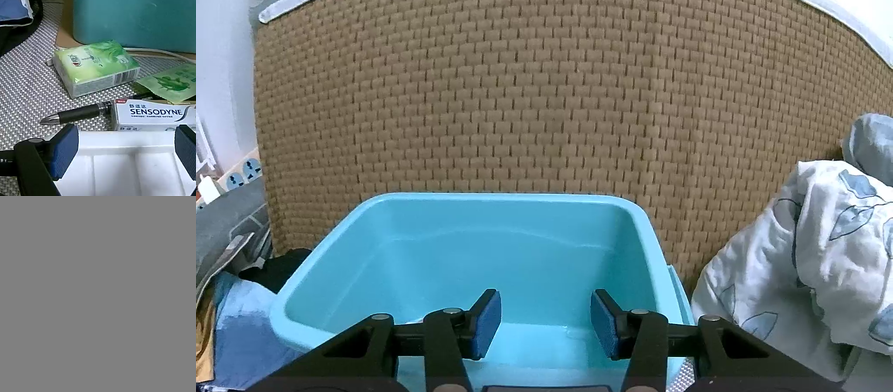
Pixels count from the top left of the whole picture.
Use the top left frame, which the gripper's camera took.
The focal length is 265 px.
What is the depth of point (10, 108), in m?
0.23
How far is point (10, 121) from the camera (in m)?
0.21
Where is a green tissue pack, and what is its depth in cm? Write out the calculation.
Pixel: (95, 67)
Opposite edges: (59, 76), (130, 55)
Span in pixels = sqrt((130 - 59)^2 + (76 - 55)^2) = 74 px
True span ≈ 7.7 cm
Distance from the camera = focal length * true span / span in pixels = 265 * 7.7 / 74 = 27.6 cm
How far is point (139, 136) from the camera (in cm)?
20.8
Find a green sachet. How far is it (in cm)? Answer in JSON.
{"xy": [179, 81], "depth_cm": 27.5}
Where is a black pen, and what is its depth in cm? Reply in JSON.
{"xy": [76, 113], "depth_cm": 22.6}
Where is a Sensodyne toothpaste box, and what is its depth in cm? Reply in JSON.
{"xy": [175, 113], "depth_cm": 22.8}
